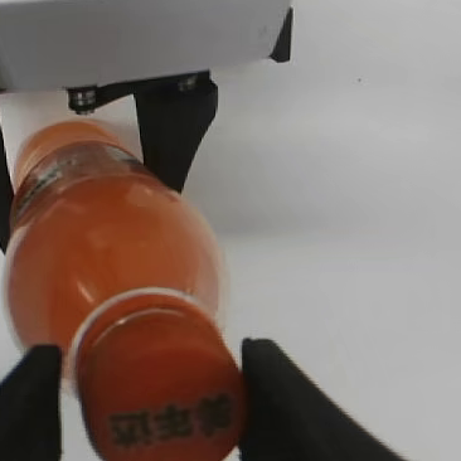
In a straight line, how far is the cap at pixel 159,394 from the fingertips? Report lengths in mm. Approximately 24 mm.
